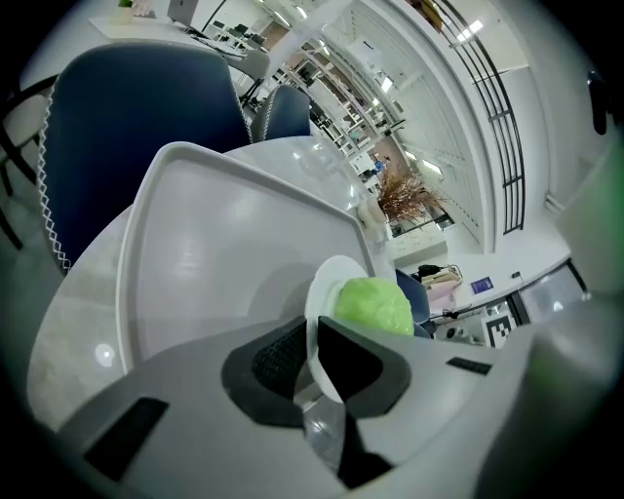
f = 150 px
is the camera less than 90 centimetres away from the spot at pixel (354, 184)
Answer in JSON.
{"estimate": true}
Looking at this photo, is the spot at pixel (302, 136) or the spot at pixel (196, 155) farther from where the picture was taken? Answer in JSON.
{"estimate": "spot at pixel (302, 136)"}
As seen in the photo, which lies farther from the camera: the spot at pixel (314, 129) or the spot at pixel (295, 180)? Answer in JSON.
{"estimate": "spot at pixel (314, 129)"}
